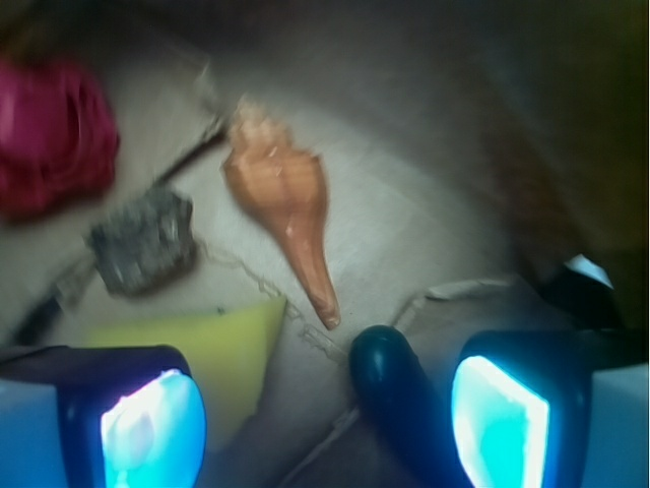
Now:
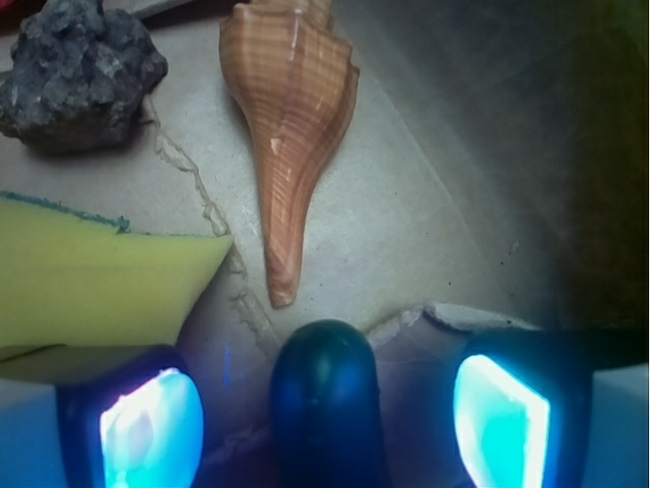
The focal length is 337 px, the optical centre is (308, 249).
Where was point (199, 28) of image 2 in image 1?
[199, 167]
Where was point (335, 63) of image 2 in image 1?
[305, 169]
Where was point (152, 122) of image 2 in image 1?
[200, 245]
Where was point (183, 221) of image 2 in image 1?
[248, 299]
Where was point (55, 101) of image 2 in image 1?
[152, 270]
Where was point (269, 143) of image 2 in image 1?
[285, 233]
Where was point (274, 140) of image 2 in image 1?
[288, 230]
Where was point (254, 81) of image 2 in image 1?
[263, 204]
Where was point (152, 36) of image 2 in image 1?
[172, 187]
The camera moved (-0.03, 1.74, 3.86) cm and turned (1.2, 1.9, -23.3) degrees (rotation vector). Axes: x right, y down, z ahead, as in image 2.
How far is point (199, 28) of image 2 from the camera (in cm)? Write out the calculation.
In image 1: (199, 167)
Lens distortion: too large to triangulate
Depth ≈ 9.0 cm
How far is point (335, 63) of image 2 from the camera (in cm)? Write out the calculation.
In image 1: (305, 169)
Lens distortion: small
Corrected for the turn = (305, 169) rotated by (-1.2, -1.9, 23.3) degrees = (324, 179)
Disparity in y = 179 − 63 = 116 px
Pixels from centre = 179 − 249 = -70 px
Depth = (focal length × move down − pixels from centre × move ahead) / disparity = (337 × 1.74 − (-70) × 3.86) / 116 = (586.38 − (-270.2)) / 116 = 856.58 / 116 = 7.4 cm
